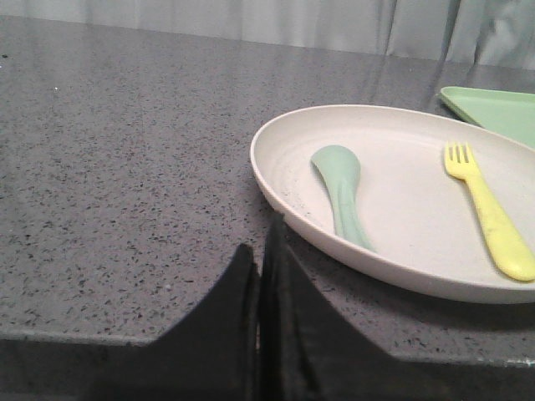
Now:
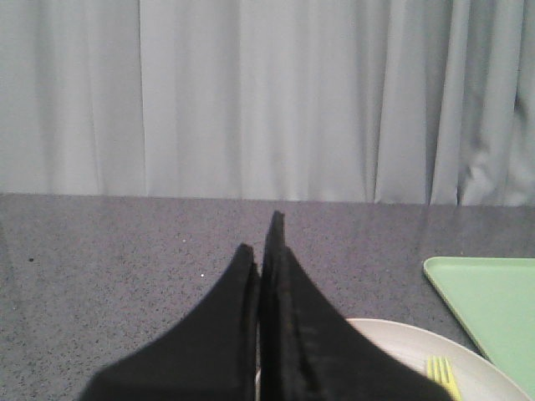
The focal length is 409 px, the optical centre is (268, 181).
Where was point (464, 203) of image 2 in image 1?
[481, 62]
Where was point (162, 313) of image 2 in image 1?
[154, 105]
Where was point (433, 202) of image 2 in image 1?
[449, 58]
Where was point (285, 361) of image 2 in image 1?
on the gripper
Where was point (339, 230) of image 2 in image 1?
[348, 70]
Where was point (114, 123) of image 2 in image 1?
out of view
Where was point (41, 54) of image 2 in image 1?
out of view
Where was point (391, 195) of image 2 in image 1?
[405, 48]
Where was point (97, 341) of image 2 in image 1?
[81, 117]
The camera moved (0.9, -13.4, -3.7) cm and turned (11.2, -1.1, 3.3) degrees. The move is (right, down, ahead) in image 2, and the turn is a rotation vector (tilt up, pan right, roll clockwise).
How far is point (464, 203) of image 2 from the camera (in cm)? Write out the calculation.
In image 1: (481, 62)
Lens distortion: small
With the camera's turn undone = (481, 62) rotated by (-11.2, 1.1, -3.3) degrees = (478, 133)
Shift in y = 133 − 203 = -70 px
Pixels from centre = 133 − 181 = -48 px
Depth = (focal length × move down − pixels from centre × move ahead) / shift = (409 × (-13.4) − (-48) × (-3.7)) / (-70) = (-5480.6 − 177.6) / (-70) = -5658.2 / (-70) = 80.8 cm
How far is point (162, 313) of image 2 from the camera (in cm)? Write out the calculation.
In image 1: (154, 105)
Lens distortion: small
With the camera's turn undone = (154, 105) rotated by (-11.2, 1.1, -3.3) degrees = (162, 192)
Shift in y = 192 − 313 = -121 px
Pixels from centre = 192 − 181 = 11 px
Depth = (focal length × move down − pixels from centre × move ahead) / shift = (409 × (-13.4) − 11 × (-3.7)) / (-121) = (-5480.6 − (-40.7)) / (-121) = -5439.9 / (-121) = 45.0 cm
